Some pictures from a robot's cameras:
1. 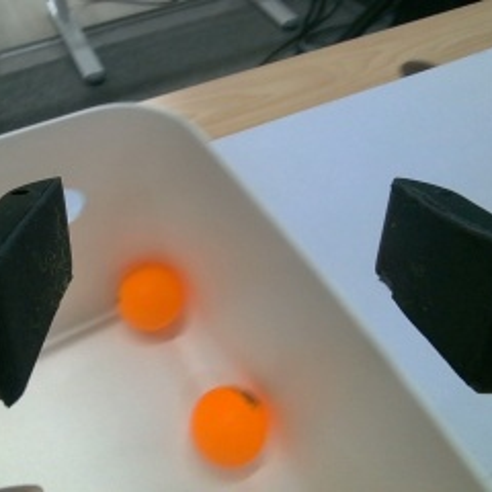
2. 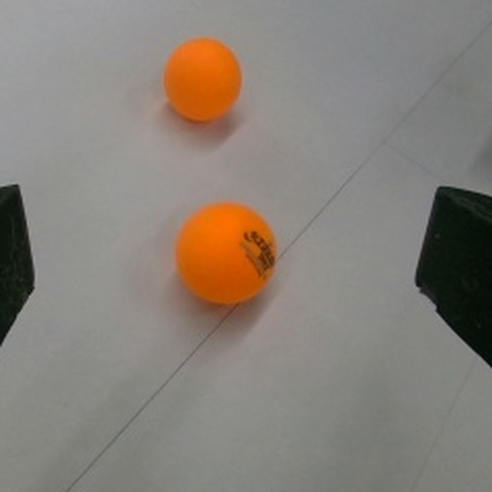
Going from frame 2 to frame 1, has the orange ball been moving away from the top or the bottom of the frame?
The top
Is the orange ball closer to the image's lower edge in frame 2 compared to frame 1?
No
